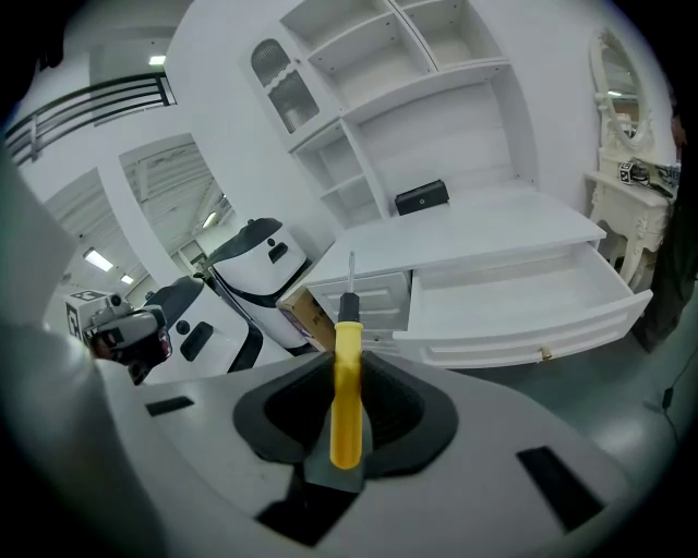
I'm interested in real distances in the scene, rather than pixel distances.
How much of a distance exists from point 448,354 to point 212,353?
77.9 cm

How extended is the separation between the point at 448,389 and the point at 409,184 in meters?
0.887

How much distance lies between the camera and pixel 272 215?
1224 mm

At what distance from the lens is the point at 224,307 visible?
62.6 cm

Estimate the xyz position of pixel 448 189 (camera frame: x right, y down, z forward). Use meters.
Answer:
(0.481, -0.419, 0.678)

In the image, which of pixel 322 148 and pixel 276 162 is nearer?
pixel 322 148

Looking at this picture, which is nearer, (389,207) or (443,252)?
(443,252)

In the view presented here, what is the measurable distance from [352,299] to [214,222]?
6125 millimetres

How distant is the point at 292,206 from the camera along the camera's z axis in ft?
3.652

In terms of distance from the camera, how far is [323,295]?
24.37 inches

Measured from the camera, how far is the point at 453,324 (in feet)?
1.146

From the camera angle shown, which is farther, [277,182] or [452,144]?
[277,182]

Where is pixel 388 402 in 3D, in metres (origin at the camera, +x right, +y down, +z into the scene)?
(0.021, 0.070, 0.076)

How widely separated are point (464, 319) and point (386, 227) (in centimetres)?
47.8

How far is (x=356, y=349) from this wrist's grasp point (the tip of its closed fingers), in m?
0.013

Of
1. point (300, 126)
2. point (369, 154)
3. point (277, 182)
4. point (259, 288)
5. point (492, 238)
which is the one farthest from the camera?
point (277, 182)

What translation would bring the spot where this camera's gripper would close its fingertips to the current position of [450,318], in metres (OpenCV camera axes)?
(0.257, 0.056, 0.256)

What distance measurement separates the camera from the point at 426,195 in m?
0.638

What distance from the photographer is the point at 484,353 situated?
23.4cm

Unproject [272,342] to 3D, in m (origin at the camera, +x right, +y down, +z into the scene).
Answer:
(-0.415, 0.362, 0.794)

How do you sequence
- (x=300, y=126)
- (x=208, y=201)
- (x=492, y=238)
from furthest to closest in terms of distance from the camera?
(x=208, y=201) > (x=300, y=126) > (x=492, y=238)

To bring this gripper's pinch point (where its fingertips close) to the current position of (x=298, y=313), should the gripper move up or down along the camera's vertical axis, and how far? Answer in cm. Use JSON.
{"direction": "down", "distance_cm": 12.1}

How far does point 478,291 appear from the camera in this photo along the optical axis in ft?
1.240

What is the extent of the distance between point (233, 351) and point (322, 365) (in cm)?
73.6

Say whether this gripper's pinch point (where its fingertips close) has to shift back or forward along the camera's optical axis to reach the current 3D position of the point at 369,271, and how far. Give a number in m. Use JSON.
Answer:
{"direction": "forward", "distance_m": 0.361}

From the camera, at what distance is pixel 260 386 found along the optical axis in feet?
0.199

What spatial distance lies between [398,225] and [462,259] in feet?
1.171
